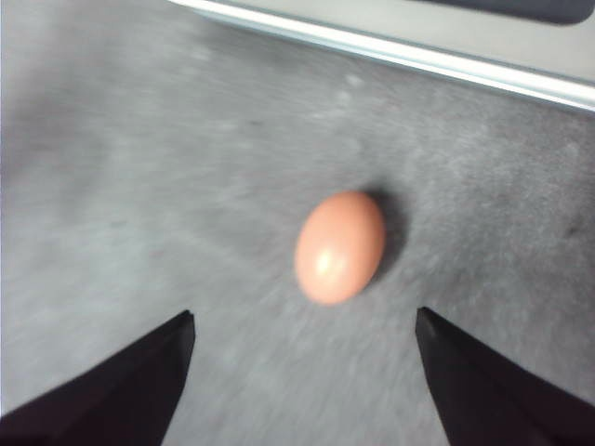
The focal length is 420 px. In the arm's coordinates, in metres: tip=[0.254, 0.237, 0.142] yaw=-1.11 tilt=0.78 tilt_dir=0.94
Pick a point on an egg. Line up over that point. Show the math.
Egg: at (339, 246)
Spot straight below the gripper: (393, 336)
Gap right in the image ~ -0.014 m
Gap up in the image ~ 0.040 m
Image right, in the arm's axes = (cos(yaw), sin(yaw)) = (cos(-1.11), sin(-1.11)) = (0.445, -0.896)
Image up, in the arm's axes = (-sin(yaw), cos(yaw)) = (0.896, 0.445)
Move = gap right * image right + gap up * image up = -0.014 * (0.445, -0.896) + 0.040 * (0.896, 0.445) = (0.030, 0.030) m
New position = tip + move = (0.254, 0.237) + (0.030, 0.030) = (0.284, 0.267) m
Distance to move = sqrt(0.030**2 + 0.030**2) = 0.042 m
Lined up before moving (within 0.02 m)? 0.042 >= 0.02, so no
